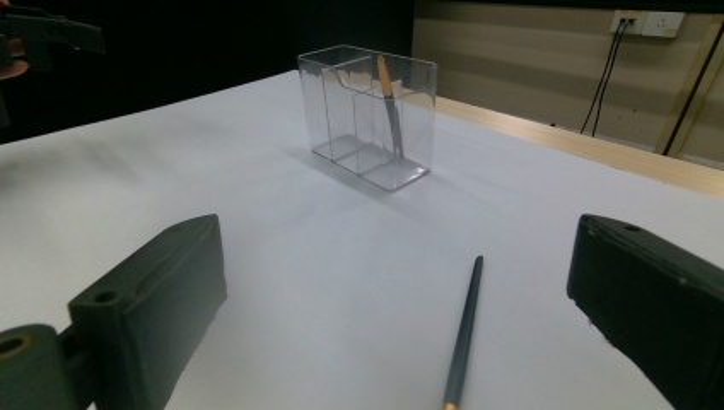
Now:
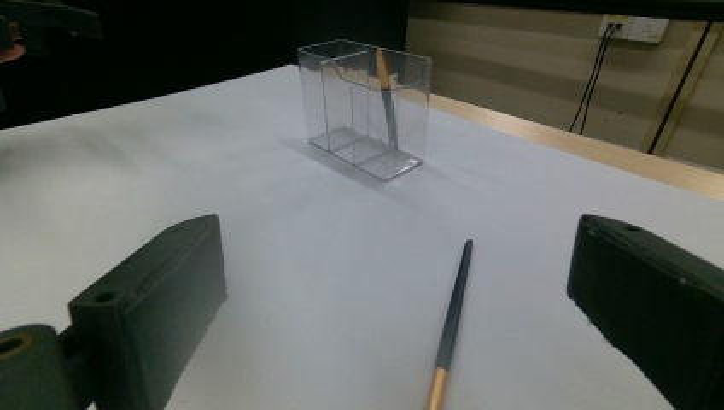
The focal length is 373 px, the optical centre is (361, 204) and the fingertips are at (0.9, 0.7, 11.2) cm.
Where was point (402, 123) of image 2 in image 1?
[407, 131]
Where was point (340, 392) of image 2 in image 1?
out of view
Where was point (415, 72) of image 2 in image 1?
[420, 78]
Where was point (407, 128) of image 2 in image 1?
[412, 136]
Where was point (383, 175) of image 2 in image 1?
[388, 185]
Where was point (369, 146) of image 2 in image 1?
[373, 154]
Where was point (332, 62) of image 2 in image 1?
[333, 69]
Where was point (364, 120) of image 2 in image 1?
[368, 127]
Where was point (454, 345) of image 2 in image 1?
[469, 349]
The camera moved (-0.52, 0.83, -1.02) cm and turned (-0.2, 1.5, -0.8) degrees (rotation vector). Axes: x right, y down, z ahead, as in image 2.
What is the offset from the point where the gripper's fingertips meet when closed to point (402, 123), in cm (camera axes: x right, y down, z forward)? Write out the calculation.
Same point in image 1: (407, 131)
Lens distortion: small
With the camera's turn undone = (407, 131) rotated by (0.2, -1.5, 0.8) degrees = (398, 130)
Disparity in y = 130 - 123 = 7 px, too small to triangulate
Estimated depth: about 32.3 cm
Right of the camera = (x - centre x) * depth / focal length = (402 - 361) * 32.3 / 373 = 3.6 cm
Down from the camera = (y - centre y) * depth / focal length = (123 - 204) * 32.3 / 373 = -7.0 cm
Offset = (right, down, depth) - fingertips = (3.6, -7.0, 32.3) - (0.9, 0.7, 11.2) = (2.7, -7.7, 21.1) cm
Between the fingers? no
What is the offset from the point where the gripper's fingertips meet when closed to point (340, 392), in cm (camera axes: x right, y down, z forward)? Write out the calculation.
Same point in image 1: out of view, so can't triangulate
Estimated depth: about 18.2 cm
Right of the camera = (x - centre x) * depth / focal length = (340 - 361) * 18.2 / 373 = -1.0 cm
Down from the camera = (y - centre y) * depth / focal length = (392 - 204) * 18.2 / 373 = 9.2 cm
Offset = (right, down, depth) - fingertips = (-1.0, 9.2, 18.2) - (0.9, 0.7, 11.2) = (-1.9, 8.5, 7.0) cm
Between the fingers? no
